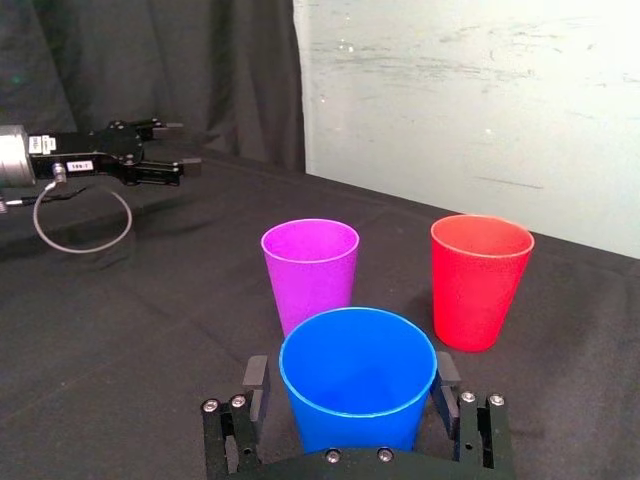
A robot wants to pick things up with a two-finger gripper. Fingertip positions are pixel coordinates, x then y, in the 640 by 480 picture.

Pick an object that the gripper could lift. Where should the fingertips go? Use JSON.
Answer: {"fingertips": [[412, 261], [541, 284]]}

